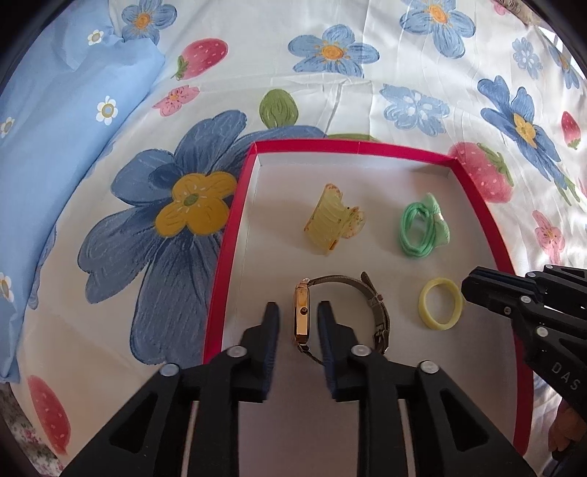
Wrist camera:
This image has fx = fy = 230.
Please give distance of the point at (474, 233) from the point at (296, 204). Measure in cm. 16.2 cm
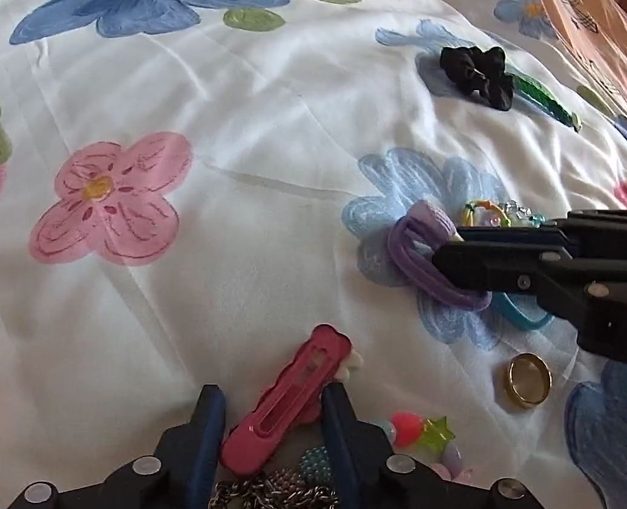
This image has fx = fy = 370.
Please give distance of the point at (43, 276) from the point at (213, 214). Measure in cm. 7.9 cm
